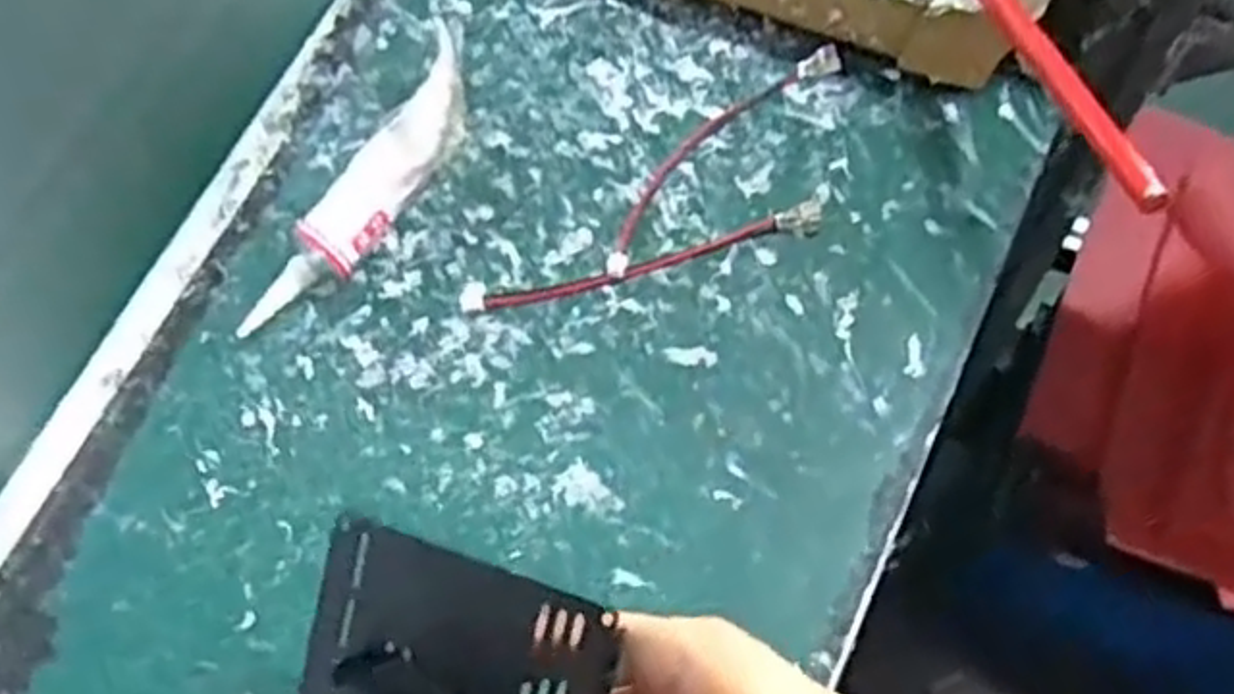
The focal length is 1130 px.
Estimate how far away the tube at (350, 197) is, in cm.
40.7
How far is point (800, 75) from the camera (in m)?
0.428
